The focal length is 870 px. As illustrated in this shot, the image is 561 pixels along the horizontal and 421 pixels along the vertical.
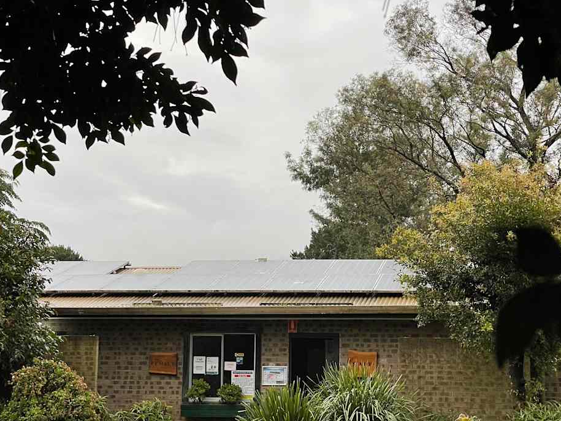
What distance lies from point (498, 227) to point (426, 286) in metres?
1.52

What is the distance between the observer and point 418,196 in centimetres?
2822

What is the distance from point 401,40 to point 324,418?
17.1m

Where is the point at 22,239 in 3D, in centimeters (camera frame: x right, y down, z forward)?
(-422, 48, 1416)

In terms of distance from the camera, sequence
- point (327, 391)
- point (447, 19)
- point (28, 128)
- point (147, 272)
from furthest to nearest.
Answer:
point (447, 19) → point (147, 272) → point (327, 391) → point (28, 128)

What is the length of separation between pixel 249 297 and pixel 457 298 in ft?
15.4

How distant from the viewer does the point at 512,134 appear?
26460 mm

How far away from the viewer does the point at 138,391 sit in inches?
623

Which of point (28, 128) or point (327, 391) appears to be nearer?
point (28, 128)

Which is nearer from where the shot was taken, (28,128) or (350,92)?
(28,128)

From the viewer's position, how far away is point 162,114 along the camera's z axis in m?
5.39

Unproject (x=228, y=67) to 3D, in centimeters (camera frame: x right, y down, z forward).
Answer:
(-28, -78, 472)

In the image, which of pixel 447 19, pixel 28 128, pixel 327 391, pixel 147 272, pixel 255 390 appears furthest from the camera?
pixel 447 19

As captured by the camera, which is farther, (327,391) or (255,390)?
(255,390)

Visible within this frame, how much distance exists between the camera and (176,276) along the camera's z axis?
710 inches

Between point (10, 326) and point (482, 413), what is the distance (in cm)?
722

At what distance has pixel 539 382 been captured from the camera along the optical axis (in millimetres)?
12950

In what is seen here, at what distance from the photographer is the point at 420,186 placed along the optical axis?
2798cm

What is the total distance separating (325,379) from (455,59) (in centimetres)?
1572

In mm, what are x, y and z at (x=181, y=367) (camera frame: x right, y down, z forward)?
(-1794, 2847, 15746)

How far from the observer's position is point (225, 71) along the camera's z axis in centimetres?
473

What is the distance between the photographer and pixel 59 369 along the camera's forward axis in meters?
12.4

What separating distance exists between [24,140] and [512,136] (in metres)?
22.7
